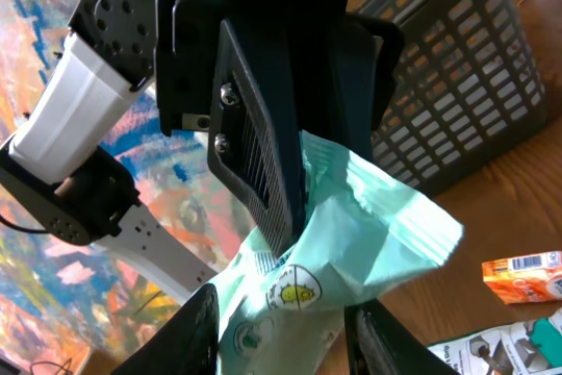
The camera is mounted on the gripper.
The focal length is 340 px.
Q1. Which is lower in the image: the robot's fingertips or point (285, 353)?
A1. point (285, 353)

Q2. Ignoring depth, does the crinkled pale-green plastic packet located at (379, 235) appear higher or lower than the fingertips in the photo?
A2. higher

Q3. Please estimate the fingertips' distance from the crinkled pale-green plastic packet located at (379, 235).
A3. 4 centimetres

